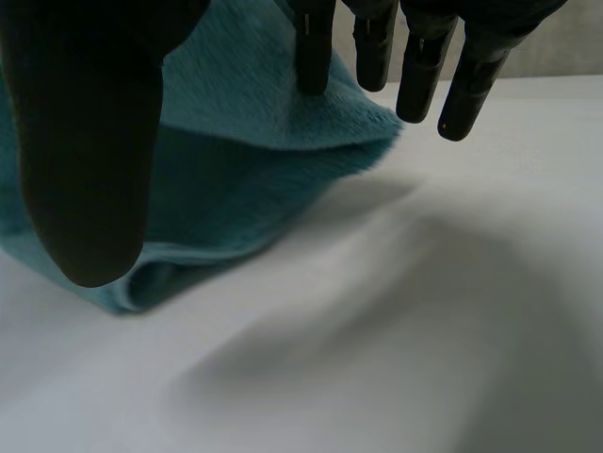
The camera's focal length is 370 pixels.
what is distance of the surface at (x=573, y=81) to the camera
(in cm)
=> Approximately 48.2 centimeters
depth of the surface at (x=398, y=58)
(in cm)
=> Approximately 67.5 centimeters
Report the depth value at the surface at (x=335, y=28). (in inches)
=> Approximately 29.1 inches
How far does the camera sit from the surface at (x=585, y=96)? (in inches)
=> Approximately 16.1 inches
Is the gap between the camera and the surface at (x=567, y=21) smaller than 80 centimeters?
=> Yep
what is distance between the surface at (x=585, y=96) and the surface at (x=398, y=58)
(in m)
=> Approximately 0.339 meters
